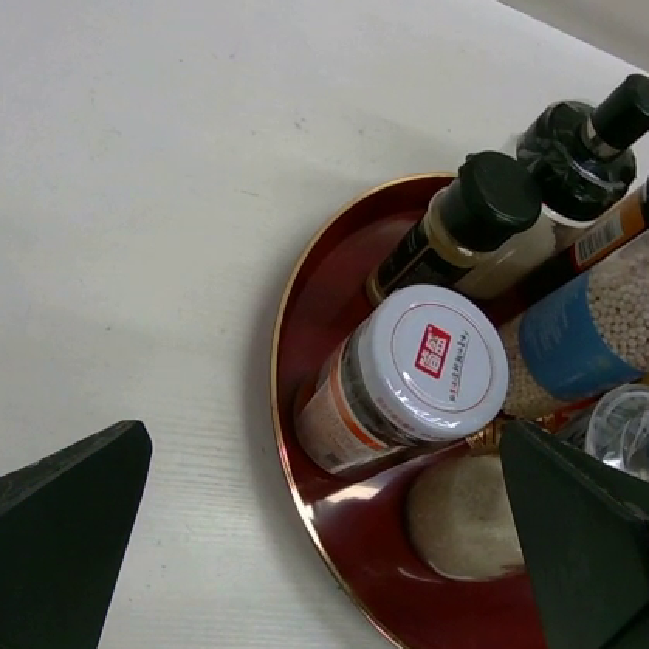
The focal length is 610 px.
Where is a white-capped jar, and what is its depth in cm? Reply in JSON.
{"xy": [420, 374], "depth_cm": 22.3}
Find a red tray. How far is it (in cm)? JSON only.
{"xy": [474, 634], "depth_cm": 29.9}
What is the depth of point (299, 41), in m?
0.401
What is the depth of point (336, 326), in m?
0.330
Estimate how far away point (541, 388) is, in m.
0.318
